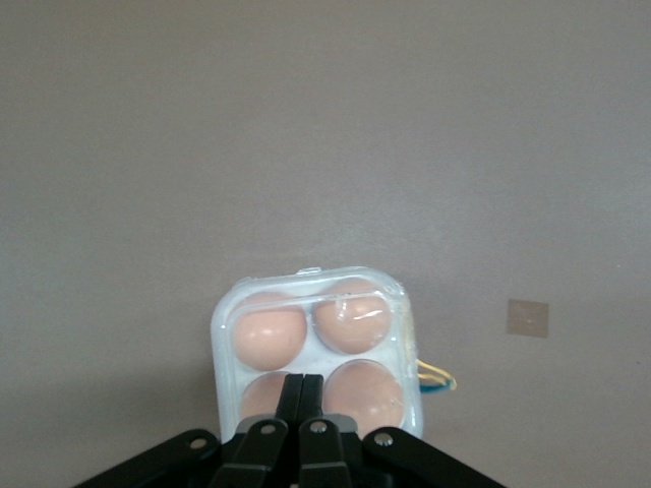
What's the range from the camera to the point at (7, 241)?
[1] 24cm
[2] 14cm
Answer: [1]
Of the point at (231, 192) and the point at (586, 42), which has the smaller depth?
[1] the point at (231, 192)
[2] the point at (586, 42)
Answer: [1]
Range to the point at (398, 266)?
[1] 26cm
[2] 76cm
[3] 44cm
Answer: [1]
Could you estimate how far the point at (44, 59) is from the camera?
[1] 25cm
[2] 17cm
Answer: [1]
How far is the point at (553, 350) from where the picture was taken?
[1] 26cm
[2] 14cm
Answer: [1]
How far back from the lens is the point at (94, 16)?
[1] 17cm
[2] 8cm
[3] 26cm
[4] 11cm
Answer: [3]
